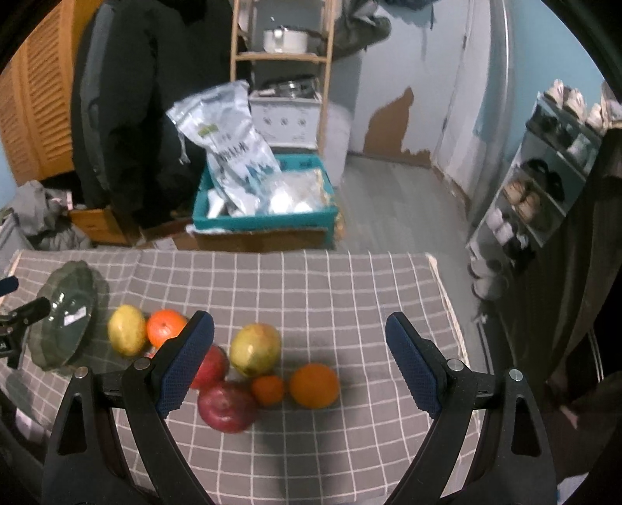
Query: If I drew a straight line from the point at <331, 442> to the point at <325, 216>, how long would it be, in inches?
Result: The point at <325, 216> lies at a distance from the point at <331, 442> of about 18.3in.
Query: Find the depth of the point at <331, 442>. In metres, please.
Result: The point at <331, 442> has a depth from the camera of 0.237m.
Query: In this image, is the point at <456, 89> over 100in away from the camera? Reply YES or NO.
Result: NO
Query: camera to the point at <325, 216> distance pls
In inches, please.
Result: The point at <325, 216> appears at a camera distance of 22.2in.
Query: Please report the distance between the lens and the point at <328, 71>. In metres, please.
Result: The z-distance from the camera to the point at <328, 71> is 0.565m.
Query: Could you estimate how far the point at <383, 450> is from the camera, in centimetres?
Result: Looking through the camera, the point at <383, 450> is about 22.3cm away.
